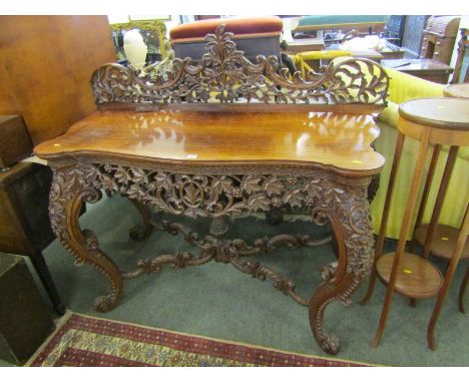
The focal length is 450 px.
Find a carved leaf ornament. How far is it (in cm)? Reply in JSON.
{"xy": [241, 79], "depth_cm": 197.1}
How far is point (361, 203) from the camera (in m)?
1.581
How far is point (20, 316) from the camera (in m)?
1.960
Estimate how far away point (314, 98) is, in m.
1.956
